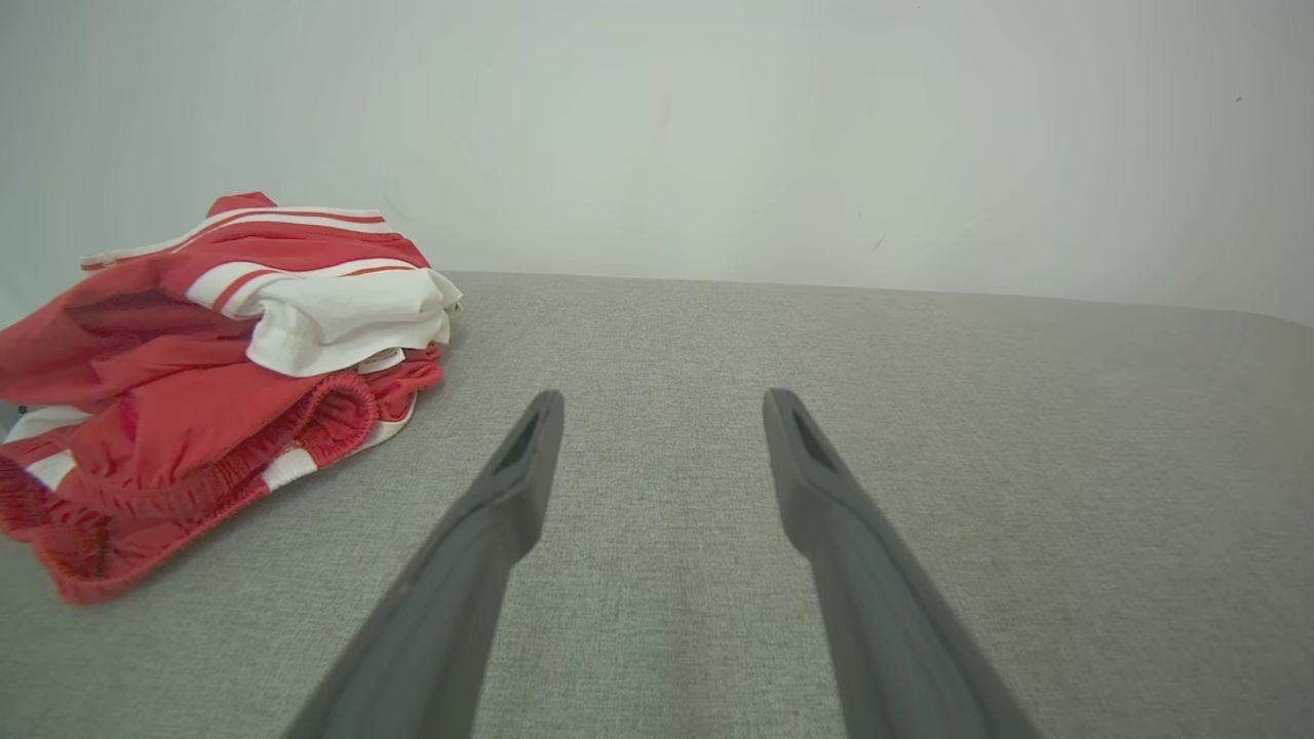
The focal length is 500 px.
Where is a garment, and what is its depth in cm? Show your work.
Pixel: (230, 378)
Edge pixels: (138, 251), (274, 489)
Apparent size = sqrt((274 - 138)**2 + (489 - 251)**2) = 274 px
Actual size ~ 11.2 cm
Distance from the camera = focal length * actual size / apparent size = 500 * 11.2 / 274 = 20.4 cm
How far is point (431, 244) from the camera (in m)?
0.615
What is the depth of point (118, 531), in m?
0.192
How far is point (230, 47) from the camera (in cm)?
49.9
